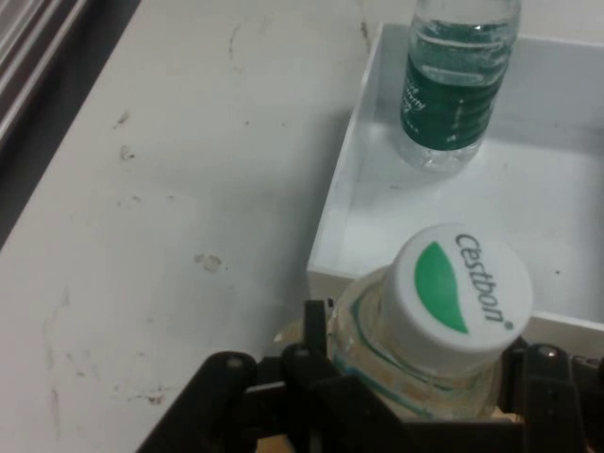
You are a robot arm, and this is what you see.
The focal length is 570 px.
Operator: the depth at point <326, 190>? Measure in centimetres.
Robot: 42.1 cm, roughly.
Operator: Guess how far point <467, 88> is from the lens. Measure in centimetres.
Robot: Looks like 33.7 cm.
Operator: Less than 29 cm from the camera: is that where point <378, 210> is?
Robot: No
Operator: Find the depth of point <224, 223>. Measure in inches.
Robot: The camera is 16.3 in from point <224, 223>.
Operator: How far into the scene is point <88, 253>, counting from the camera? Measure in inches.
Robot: Approximately 16.1 in.
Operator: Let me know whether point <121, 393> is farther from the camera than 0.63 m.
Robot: No
